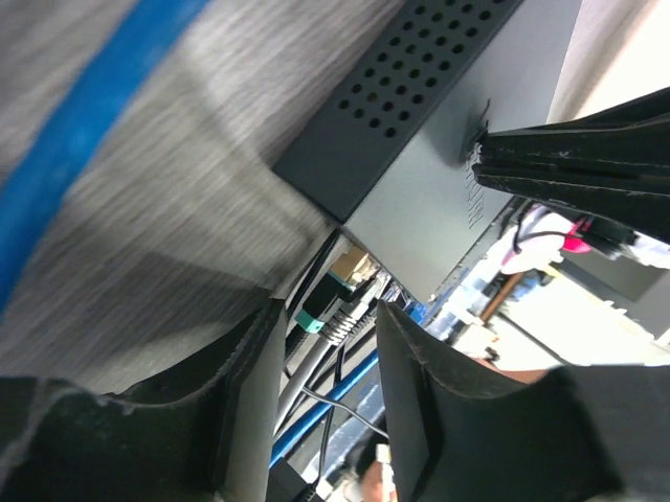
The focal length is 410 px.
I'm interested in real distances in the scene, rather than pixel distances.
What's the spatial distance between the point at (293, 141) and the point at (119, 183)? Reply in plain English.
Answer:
Measured point to point, the point at (293, 141) and the point at (119, 183) are 1.7 inches apart.
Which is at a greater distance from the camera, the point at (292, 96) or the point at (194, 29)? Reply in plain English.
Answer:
Looking at the point at (292, 96) and the point at (194, 29), the one further back is the point at (292, 96).
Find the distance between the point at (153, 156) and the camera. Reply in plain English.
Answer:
Measured from the camera, the point at (153, 156) is 2.9 inches away.
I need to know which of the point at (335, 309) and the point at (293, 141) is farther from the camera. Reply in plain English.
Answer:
Measured from the camera, the farther of the point at (335, 309) and the point at (293, 141) is the point at (335, 309).
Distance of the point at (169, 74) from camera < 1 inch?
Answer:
nope
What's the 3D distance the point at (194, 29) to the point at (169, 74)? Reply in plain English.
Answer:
Between the point at (194, 29) and the point at (169, 74), the distance is 0.3 inches.
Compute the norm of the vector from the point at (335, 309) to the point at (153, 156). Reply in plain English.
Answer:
The estimated distance from the point at (153, 156) to the point at (335, 309) is 3.8 inches.
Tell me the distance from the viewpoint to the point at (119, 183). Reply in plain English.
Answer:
The distance from the camera to the point at (119, 183) is 2.8 inches.
